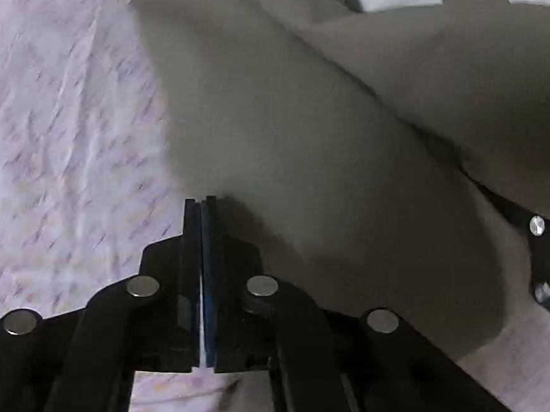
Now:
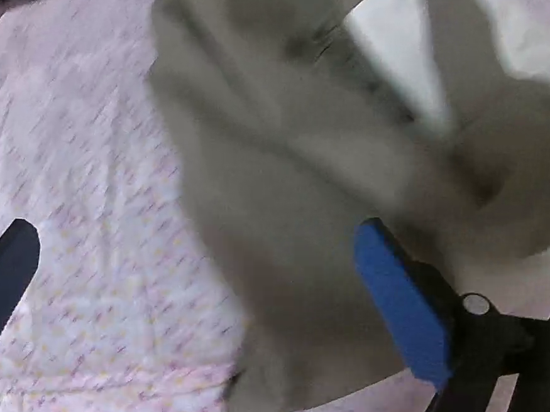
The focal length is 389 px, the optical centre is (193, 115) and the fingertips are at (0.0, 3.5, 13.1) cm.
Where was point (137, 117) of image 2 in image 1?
[117, 54]
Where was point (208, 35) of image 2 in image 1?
out of view
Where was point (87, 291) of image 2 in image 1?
[46, 264]
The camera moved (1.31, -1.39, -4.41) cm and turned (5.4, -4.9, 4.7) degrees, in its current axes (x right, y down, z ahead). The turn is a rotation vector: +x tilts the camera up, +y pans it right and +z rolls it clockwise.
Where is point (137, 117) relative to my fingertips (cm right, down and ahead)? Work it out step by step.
Same point in image 1: (117, 54)
Lens distortion: too large to triangulate
Estimated depth ≈ 29.5 cm
Right of the camera = (x - centre x) × depth / focal length = (137 - 193) × 29.5 / 389 = -4.2 cm
Down from the camera = (y - centre y) × depth / focal length = (117 - 115) × 29.5 / 389 = 0.2 cm
Offset = (right, down, depth) - fingertips = (-4.2, 0.2, 29.5) - (0.0, 3.5, 13.1) = (-4.2, -3.3, 16.4) cm
Between the fingers? no
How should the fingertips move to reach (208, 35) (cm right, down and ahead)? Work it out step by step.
Same point in image 1: out of view, so can't triangulate
Estimated depth ≈ 24.4 cm
Right of the camera = (x - centre x) × depth / focal length = (208 - 193) × 24.4 / 389 = 0.9 cm
Down from the camera = (y - centre y) × depth / focal length = (35 - 115) × 24.4 / 389 = -5.0 cm
Offset = (right, down, depth) - fingertips = (0.9, -5.0, 24.4) - (0.0, 3.5, 13.1) = (0.9, -8.5, 11.3) cm
Between the fingers? no
